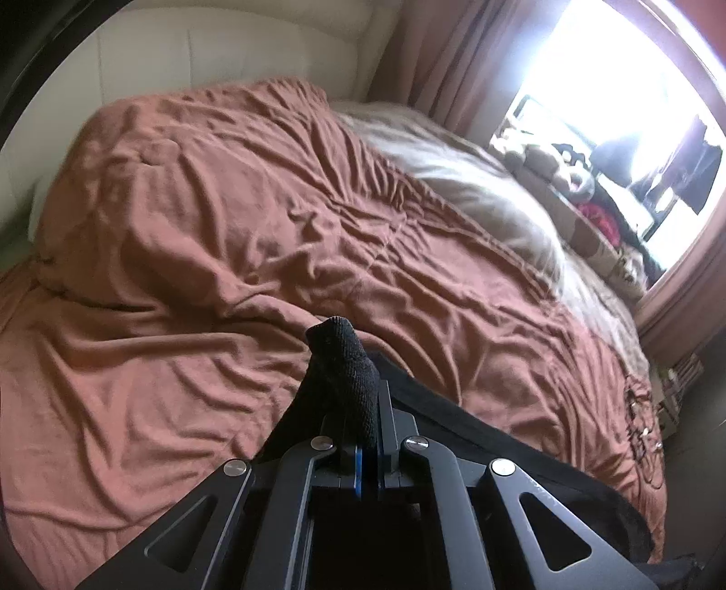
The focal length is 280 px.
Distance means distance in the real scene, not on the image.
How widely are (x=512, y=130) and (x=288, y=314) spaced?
59.96 inches

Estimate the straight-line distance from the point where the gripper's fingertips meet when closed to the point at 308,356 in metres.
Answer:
0.174

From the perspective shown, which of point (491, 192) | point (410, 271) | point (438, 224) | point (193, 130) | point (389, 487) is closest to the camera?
point (389, 487)

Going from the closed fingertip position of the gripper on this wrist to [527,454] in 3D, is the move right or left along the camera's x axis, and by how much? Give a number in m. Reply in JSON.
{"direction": "right", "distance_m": 0.128}

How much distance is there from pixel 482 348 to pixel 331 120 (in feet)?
1.736

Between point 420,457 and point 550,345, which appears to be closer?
point 420,457

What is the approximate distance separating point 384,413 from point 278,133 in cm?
45.5

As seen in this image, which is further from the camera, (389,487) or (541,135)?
(541,135)

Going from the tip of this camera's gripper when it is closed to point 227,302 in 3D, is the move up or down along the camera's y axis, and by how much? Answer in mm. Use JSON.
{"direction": "up", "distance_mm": 47}

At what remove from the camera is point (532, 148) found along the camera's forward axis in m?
0.899

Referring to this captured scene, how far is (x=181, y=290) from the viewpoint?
0.242 meters

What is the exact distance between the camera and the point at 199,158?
248 mm

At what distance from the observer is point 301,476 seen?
2.55 inches

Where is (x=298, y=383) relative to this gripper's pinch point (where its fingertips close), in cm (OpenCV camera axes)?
(-6.7, 3.6, 14.5)

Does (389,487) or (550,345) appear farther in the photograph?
(550,345)

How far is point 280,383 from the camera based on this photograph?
10.57 inches

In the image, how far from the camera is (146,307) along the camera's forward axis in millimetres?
222

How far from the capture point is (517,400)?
0.343 m

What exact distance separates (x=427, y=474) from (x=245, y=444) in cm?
20.6

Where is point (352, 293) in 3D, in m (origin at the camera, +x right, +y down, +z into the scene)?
(-0.015, -0.025, 0.344)

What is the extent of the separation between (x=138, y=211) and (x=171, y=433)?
0.215 m

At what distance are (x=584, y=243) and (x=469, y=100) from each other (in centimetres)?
82.3

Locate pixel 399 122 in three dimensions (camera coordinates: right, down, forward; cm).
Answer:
(10.8, -58.0, 69.4)

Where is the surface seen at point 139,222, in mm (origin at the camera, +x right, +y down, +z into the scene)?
(-220, -90, 197)

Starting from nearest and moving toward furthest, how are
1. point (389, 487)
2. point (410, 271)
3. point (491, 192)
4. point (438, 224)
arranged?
point (389, 487), point (410, 271), point (438, 224), point (491, 192)

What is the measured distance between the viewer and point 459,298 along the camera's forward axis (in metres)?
0.420

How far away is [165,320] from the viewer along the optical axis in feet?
0.781
